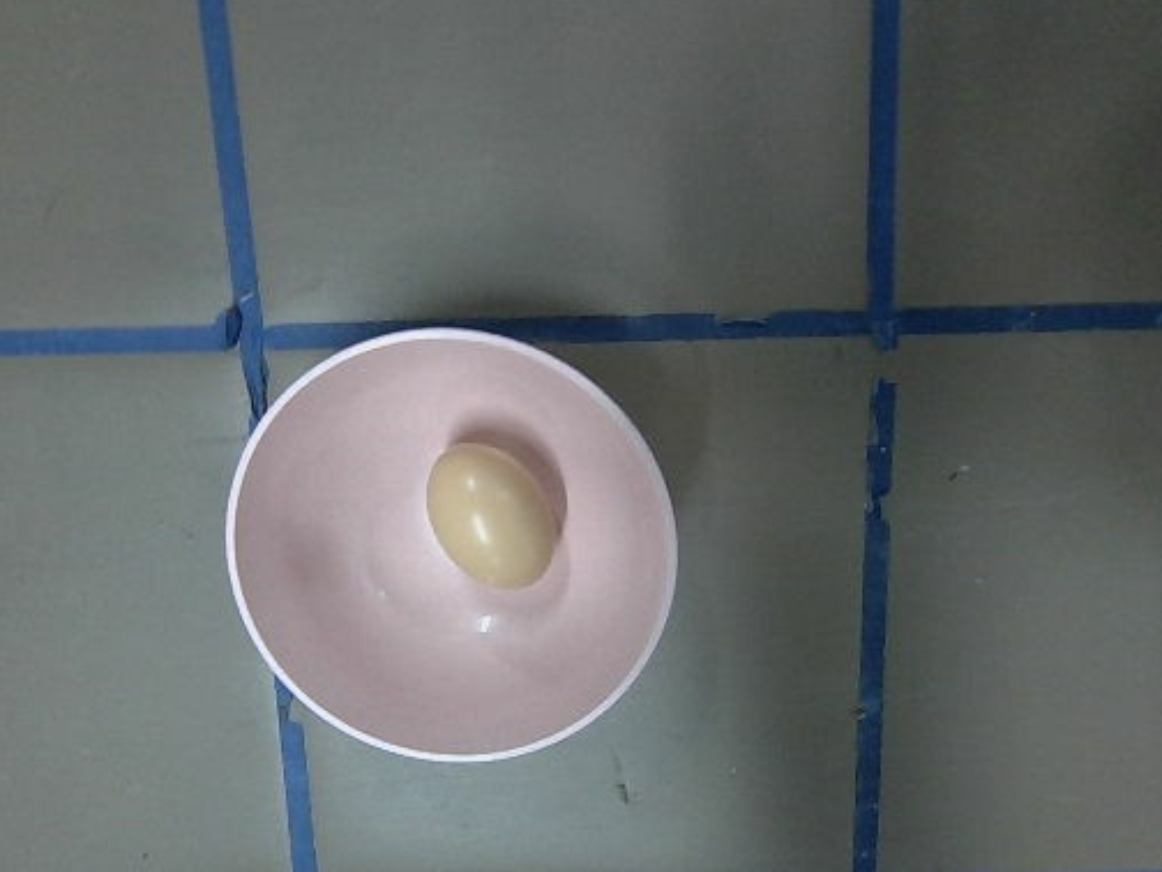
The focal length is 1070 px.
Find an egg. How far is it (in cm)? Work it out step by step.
Position in the image: (492, 522)
Edge pixels: (435, 461), (544, 570)
Size in the image = sqrt((544 - 435)^2 + (570 - 461)^2) = 154 px
Physical size: about 5.7 cm
Distance = focal length * physical size / size in the image = 1070 * 5.7 / 154 = 39.6 cm
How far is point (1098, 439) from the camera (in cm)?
41.1
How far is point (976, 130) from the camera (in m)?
0.384
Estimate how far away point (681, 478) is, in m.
0.419
